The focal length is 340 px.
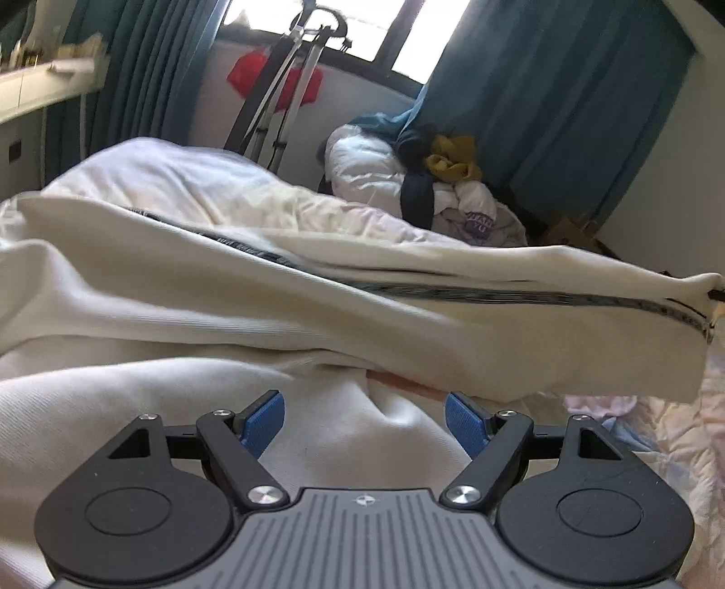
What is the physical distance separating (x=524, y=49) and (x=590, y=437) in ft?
5.62

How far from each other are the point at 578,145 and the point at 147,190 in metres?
1.84

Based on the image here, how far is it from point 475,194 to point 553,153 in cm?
75.9

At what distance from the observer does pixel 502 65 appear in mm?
1121

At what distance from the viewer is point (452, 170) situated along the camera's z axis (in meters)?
1.11

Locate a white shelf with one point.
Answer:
[41,86]

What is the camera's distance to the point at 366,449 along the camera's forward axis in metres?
0.20

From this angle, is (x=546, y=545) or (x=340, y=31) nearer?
(x=546, y=545)

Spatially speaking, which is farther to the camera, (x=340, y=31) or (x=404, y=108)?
(x=404, y=108)

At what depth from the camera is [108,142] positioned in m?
1.10

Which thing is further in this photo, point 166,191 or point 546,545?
point 166,191

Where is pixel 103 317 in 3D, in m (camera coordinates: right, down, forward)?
(-0.163, 0.005, 0.158)

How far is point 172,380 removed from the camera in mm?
150

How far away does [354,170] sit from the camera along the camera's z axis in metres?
1.02

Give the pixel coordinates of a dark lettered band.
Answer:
(499, 295)

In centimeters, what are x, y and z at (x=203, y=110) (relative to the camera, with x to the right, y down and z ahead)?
(-78.2, -94.0, 123.7)

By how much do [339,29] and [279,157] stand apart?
555 mm

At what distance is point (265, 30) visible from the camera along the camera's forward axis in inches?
42.02

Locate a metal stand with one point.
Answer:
(277, 85)

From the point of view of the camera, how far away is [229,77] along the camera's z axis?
1025mm

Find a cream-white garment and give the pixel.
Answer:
[190,317]
